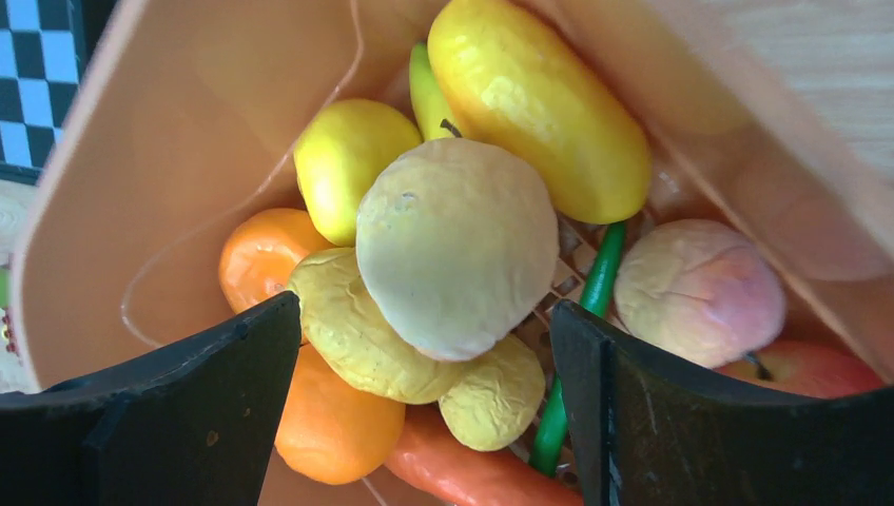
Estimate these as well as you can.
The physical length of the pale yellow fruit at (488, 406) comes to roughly 5.9 centimetres.
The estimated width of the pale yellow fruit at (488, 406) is 4.1 centimetres.
